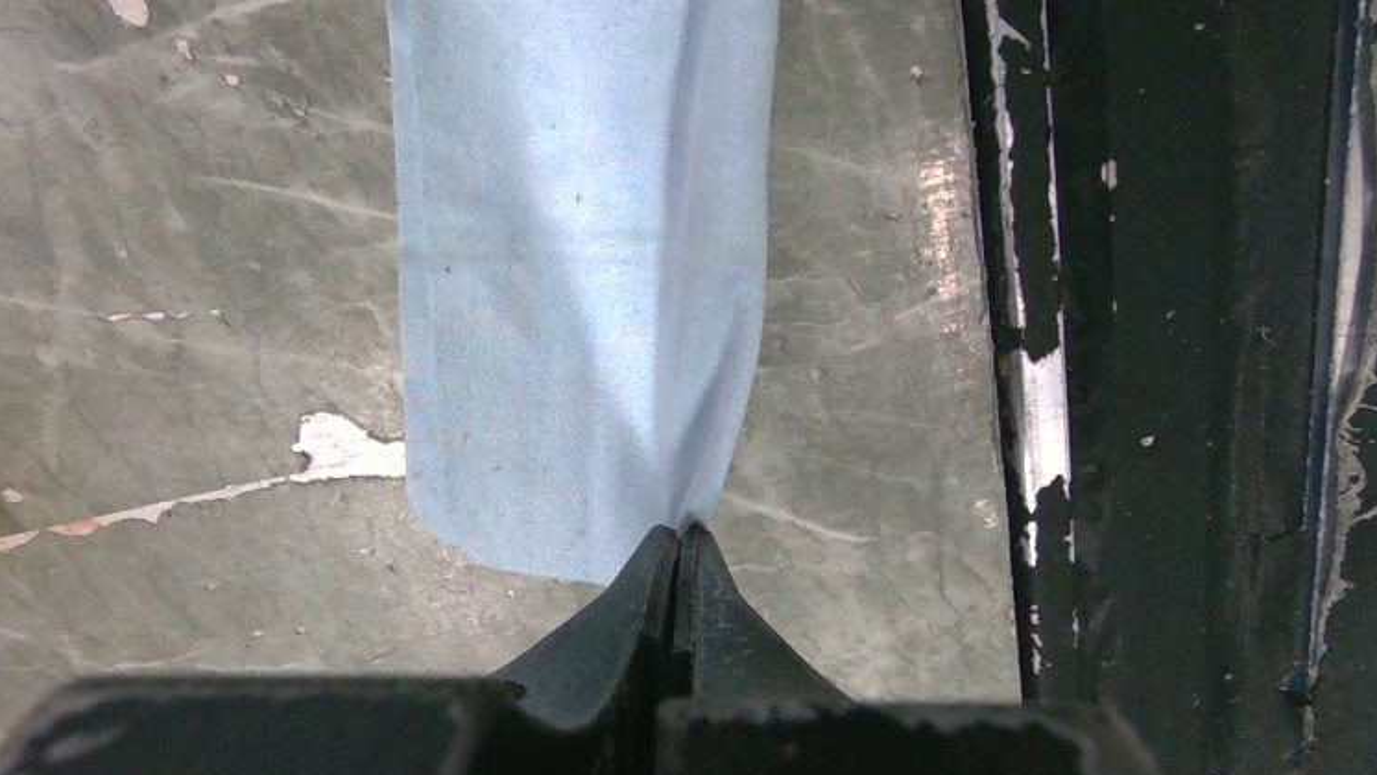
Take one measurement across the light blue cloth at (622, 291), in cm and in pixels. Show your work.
Real size ≈ 6.6 cm
Opposite edges: (401, 291), (763, 291)
Size in the image = 763 - 401 = 362 px
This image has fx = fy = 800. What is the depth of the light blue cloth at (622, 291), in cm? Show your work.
Depth = focal length · real size / size in the image = 800 · 6.6 / 362 = 14.6 cm
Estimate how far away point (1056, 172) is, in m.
0.143
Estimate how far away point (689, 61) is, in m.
0.134
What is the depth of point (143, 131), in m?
0.134
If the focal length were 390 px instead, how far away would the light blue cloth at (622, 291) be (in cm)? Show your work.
Depth = focal length · real size / size in the image = 390 · 6.6 / 362 = 7.1 cm
